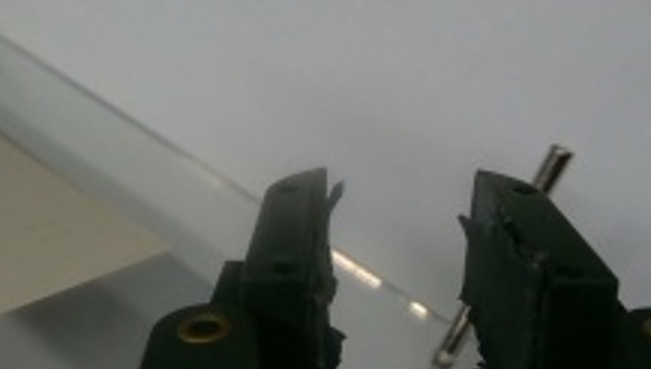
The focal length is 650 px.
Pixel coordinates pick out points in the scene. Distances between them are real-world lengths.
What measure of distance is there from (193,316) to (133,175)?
180 mm

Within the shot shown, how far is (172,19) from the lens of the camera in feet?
0.934

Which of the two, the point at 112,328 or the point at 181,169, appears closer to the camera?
the point at 112,328

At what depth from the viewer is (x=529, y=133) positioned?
229 mm

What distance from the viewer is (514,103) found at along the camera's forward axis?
23.7 cm

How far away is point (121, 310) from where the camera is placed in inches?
8.51

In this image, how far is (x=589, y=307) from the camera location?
7.3cm

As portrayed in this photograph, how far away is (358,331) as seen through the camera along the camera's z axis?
20.1 cm

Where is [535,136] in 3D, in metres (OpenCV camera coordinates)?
(0.074, -0.017, 0.228)

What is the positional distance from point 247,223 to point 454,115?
8.4 cm

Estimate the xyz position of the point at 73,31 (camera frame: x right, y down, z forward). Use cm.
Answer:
(-11.1, -6.7, 29.0)

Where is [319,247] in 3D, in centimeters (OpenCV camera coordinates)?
(-0.1, 0.8, 8.7)

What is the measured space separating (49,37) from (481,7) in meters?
0.187

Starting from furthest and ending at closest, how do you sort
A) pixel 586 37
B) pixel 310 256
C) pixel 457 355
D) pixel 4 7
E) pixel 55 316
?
pixel 4 7 > pixel 586 37 > pixel 55 316 > pixel 457 355 > pixel 310 256

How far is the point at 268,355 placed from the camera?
0.076 metres

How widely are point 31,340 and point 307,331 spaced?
172 millimetres

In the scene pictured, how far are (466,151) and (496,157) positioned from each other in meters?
0.011

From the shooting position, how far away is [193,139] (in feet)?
0.818

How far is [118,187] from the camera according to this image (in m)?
0.243

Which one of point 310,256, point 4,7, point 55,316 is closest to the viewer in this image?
point 310,256

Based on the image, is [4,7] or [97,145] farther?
[4,7]

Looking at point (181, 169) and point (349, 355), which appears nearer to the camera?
point (349, 355)

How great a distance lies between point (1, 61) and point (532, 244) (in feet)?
0.895
